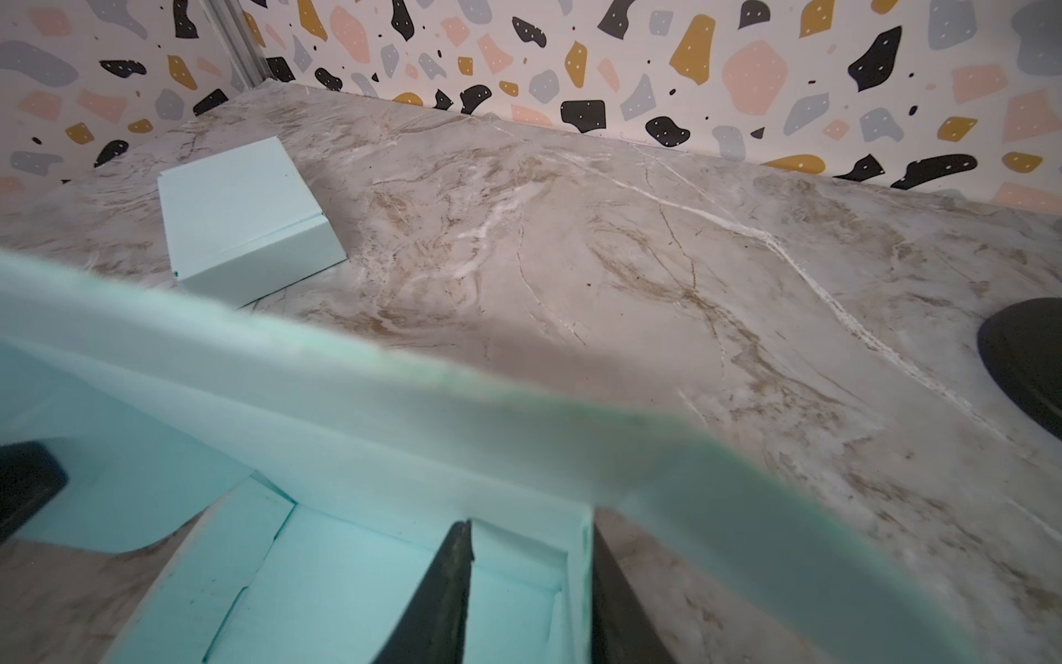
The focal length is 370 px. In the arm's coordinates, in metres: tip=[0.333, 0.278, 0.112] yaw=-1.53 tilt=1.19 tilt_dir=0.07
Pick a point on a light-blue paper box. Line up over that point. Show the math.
Light-blue paper box: at (249, 231)
Going straight down, the gripper lands at: (533, 600)
Gap right in the picture ≈ -0.199 m
Gap up in the picture ≈ 0.204 m
Picture right, in the arm's axes = (cos(yaw), sin(yaw)) = (cos(-1.53), sin(-1.53)) = (0.041, -0.999)
Picture up, in the arm's axes = (-sin(yaw), cos(yaw)) = (0.999, 0.041)
Move = gap right × picture right + gap up × picture up = -0.199 × (0.041, -0.999) + 0.204 × (0.999, 0.041) = (0.196, 0.207) m
Goal = tip + move = (0.333, 0.278) + (0.196, 0.207) = (0.529, 0.485) m
Distance to move = √(0.196² + 0.207²) = 0.285 m
Already lined up (within 0.02 m)? 0.285 ≥ 0.02, so no
